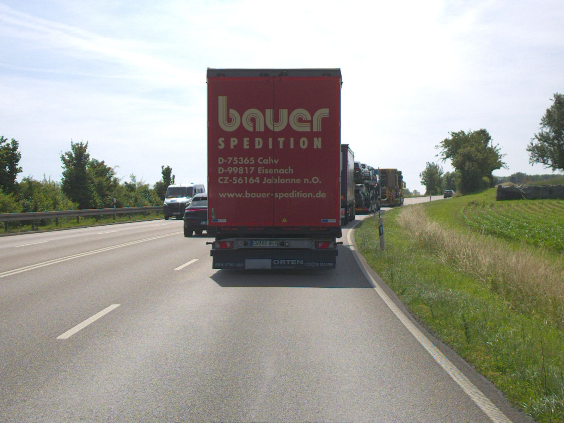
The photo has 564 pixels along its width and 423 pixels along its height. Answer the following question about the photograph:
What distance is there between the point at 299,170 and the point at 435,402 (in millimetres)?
13546

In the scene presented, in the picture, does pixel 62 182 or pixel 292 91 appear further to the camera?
pixel 62 182

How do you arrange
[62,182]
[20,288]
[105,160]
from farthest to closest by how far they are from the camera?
[105,160] > [62,182] > [20,288]

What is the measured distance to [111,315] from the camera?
15134mm

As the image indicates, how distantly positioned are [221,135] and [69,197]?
45.3m

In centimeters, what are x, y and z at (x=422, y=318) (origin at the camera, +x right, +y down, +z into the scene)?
(177, 134, 1520)

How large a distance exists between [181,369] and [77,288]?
375 inches

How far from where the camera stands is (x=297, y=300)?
1741 centimetres

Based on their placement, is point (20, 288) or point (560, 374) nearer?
point (560, 374)

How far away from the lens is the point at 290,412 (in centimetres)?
854

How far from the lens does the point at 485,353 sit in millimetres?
11739

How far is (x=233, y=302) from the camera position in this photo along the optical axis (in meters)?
17.2

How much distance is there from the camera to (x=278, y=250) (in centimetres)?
2545

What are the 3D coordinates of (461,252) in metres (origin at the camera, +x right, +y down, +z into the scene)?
(4.01, 0.92, 27.03)

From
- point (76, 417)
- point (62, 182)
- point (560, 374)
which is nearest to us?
point (76, 417)

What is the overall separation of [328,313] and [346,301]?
1.66m

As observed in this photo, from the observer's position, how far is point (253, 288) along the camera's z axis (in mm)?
19603

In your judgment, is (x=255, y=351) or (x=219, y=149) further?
(x=219, y=149)

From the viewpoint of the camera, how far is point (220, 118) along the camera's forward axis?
22.3 m

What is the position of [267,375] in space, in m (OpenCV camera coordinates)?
(-0.13, 1.39, 10.35)

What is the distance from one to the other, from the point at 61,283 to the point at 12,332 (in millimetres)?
7026

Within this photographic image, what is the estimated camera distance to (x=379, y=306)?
54.6 ft

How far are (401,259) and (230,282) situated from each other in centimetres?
681
